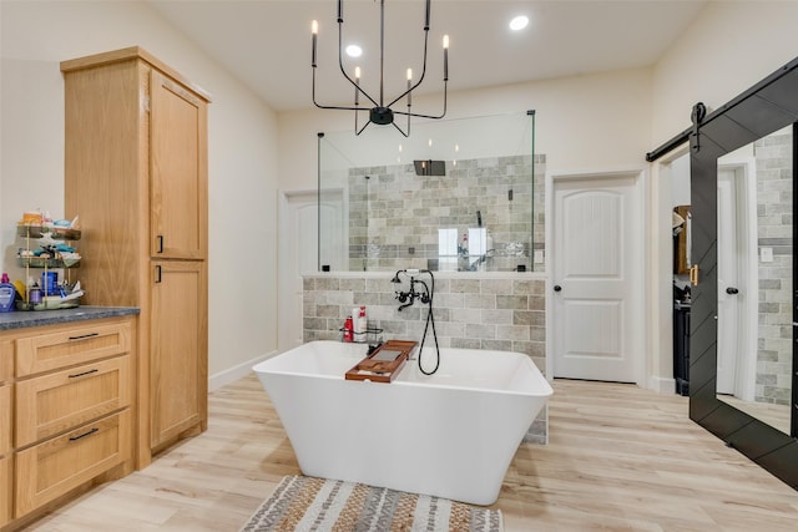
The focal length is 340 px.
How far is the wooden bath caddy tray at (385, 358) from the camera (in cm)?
177.7
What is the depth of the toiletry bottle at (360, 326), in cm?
232.0
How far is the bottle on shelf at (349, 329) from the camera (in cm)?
233.6
